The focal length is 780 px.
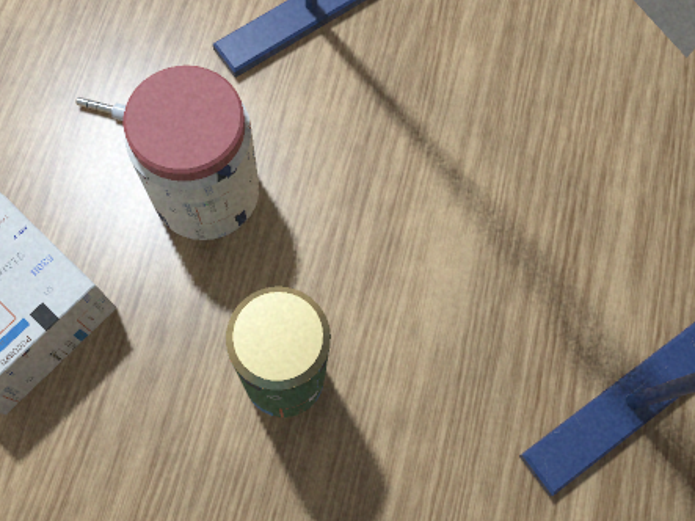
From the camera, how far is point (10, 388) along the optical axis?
47.5 cm

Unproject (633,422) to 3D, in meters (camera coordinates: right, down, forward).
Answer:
(0.181, 0.103, 0.509)

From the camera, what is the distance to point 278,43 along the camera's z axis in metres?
0.580

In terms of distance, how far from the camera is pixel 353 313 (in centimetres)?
53.3

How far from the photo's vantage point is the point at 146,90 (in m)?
0.447

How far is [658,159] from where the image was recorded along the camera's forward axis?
0.580 m

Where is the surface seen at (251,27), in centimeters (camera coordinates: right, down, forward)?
(-7.2, -17.6, 58.2)

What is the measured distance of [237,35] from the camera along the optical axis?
0.579 metres

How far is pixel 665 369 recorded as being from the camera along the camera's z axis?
1.710 feet

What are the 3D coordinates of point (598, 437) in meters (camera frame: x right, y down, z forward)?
(0.158, 0.112, 0.506)

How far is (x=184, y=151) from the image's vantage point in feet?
1.434

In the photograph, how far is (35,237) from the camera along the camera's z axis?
0.475 metres
